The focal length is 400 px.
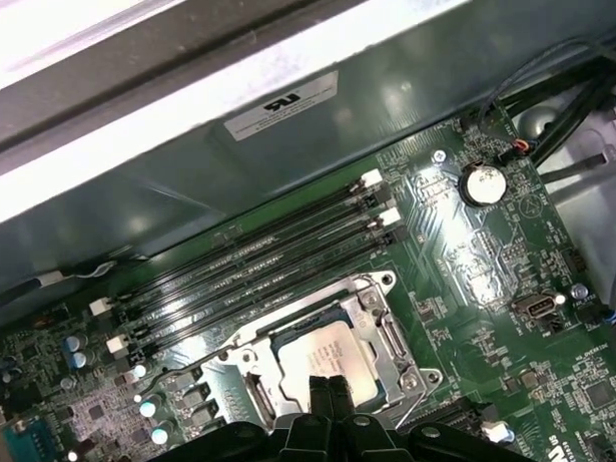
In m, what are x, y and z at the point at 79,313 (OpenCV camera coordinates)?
(-0.122, 0.044, 0.209)

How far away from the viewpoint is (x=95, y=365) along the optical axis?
0.207 metres

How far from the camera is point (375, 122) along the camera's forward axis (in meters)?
0.161

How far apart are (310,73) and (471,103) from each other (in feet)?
0.567

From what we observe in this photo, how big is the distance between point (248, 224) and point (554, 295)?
0.517ft

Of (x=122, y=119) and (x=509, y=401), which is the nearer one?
(x=122, y=119)

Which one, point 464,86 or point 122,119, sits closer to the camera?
point 122,119

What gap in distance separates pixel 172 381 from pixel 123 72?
7.23 inches

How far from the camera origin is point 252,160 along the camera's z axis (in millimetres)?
135

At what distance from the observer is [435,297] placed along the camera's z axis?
206mm

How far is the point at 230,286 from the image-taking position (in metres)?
0.207

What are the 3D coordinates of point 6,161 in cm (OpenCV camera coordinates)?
(-4.6, -1.1, 6.0)

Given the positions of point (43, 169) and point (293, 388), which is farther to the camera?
point (293, 388)

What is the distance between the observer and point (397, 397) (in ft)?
0.646

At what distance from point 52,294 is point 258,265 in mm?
104

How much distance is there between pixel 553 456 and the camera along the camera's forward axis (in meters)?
0.200

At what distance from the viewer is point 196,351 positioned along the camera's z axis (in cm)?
20.6

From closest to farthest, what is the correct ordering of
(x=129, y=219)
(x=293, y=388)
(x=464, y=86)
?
(x=129, y=219) → (x=464, y=86) → (x=293, y=388)

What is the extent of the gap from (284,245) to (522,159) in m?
0.132

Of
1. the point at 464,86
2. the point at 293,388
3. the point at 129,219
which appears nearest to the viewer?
the point at 129,219

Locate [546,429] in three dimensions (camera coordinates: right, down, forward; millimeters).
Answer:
(123, 102, 201)

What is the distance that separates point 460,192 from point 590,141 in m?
0.089

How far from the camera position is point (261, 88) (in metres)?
0.061
